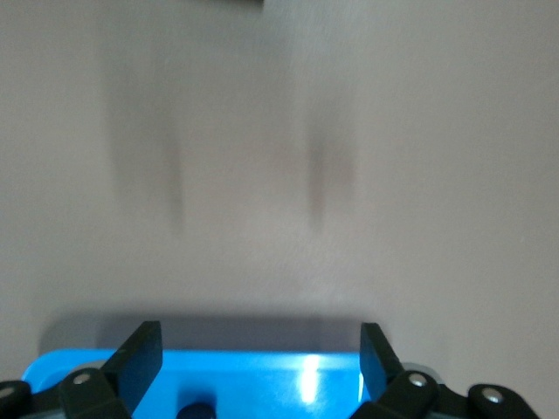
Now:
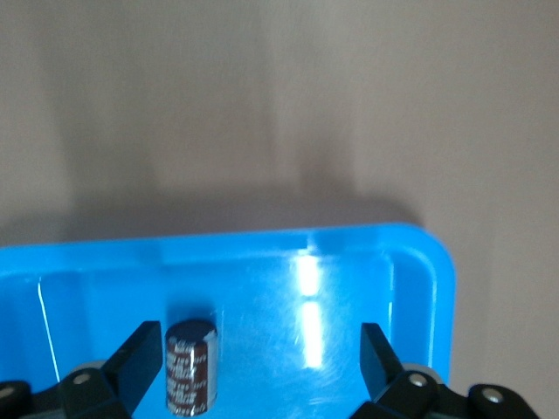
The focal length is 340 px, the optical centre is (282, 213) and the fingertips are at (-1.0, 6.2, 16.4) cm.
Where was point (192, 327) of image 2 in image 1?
[197, 411]
